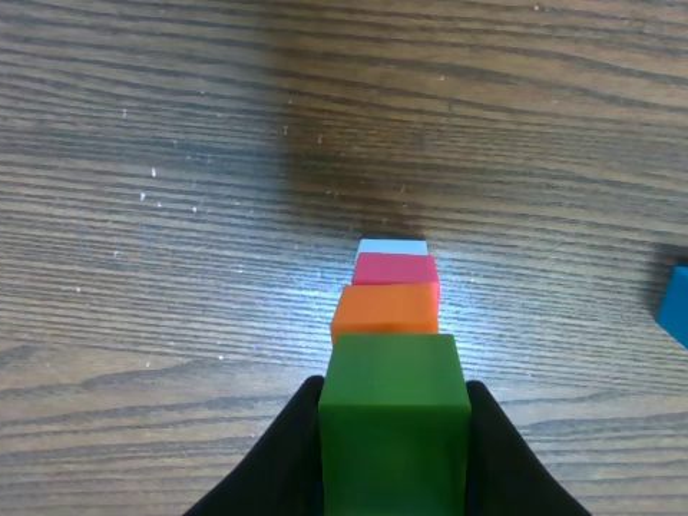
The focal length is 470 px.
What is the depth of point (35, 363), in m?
0.20
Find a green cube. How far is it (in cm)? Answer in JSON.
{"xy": [393, 406], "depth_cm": 7.9}
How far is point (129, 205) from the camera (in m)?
0.18
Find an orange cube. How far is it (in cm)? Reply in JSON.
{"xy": [380, 308], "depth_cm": 11.8}
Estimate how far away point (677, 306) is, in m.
0.18
